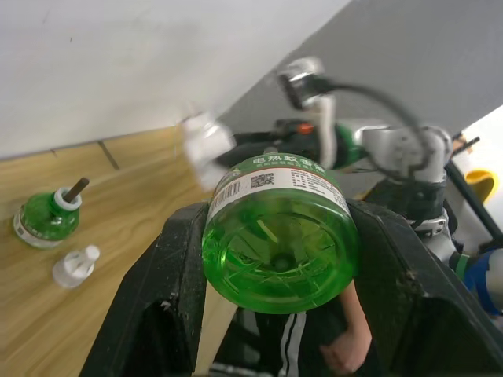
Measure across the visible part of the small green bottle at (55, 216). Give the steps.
Actual size ≈ 4.3 cm
Opposite edges: (47, 193), (63, 239)
Size in the image = √((63 - 47)² + (239 - 193)²) = 49 px
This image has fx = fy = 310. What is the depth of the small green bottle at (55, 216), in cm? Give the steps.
Distance = focal length × actual size / size in the image = 310 × 4.3 / 49 = 27.2 cm
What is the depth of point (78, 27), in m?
0.235
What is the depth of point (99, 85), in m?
0.321
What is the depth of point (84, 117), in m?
0.355
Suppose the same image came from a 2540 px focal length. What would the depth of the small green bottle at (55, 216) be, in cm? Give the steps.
Distance = focal length × actual size / size in the image = 2540 × 4.3 / 49 = 222.9 cm
